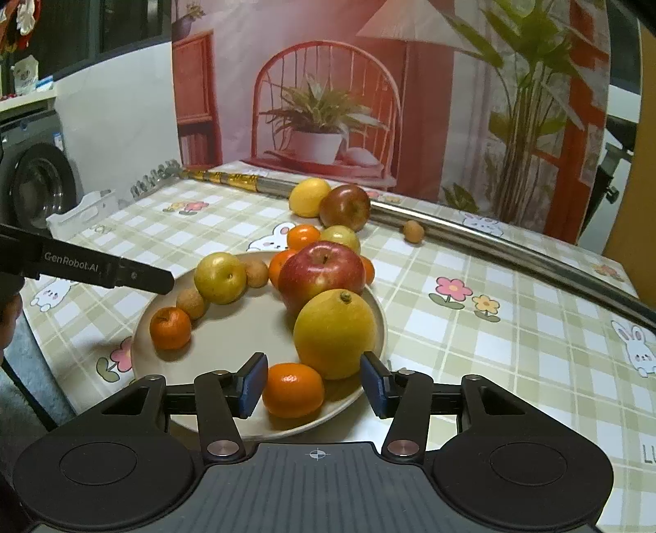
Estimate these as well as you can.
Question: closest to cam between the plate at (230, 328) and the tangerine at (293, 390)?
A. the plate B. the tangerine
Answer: B.

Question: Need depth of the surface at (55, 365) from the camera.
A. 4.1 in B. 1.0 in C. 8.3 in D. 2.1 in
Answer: C.

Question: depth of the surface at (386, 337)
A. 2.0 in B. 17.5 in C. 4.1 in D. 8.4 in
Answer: D.

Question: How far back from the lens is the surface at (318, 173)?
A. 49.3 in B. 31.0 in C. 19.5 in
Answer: B.

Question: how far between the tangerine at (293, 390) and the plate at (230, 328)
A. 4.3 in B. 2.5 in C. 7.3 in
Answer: A.

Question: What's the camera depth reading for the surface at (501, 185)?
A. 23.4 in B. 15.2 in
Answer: A.

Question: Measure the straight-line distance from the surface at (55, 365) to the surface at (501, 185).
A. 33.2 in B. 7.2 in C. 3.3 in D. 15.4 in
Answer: A.

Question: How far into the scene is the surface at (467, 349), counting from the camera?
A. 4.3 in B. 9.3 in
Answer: B.

